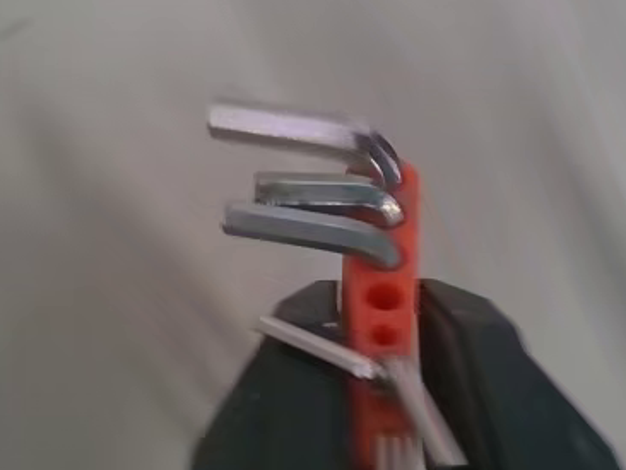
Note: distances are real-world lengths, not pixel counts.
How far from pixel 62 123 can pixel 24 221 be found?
1.9cm

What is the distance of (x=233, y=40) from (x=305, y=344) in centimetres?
10.2

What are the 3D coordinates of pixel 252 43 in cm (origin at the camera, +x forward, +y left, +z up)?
(16.5, 1.5, 4.6)

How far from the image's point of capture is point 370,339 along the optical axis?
7.8cm

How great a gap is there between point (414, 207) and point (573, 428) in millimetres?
30

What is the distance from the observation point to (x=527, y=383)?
0.235 ft

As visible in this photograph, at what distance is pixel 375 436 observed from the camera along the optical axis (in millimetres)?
76

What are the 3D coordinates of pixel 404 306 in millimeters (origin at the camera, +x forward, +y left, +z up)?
(79, -11, -8)

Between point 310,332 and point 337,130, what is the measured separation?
25mm

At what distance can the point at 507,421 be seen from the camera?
66 mm

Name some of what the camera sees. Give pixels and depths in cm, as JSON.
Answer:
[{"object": "orange holder", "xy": [382, 318], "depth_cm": 7.8}]

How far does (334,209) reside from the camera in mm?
82

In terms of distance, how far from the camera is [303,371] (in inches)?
2.99

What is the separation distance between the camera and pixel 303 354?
0.258 ft

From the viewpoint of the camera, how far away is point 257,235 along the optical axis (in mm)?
77
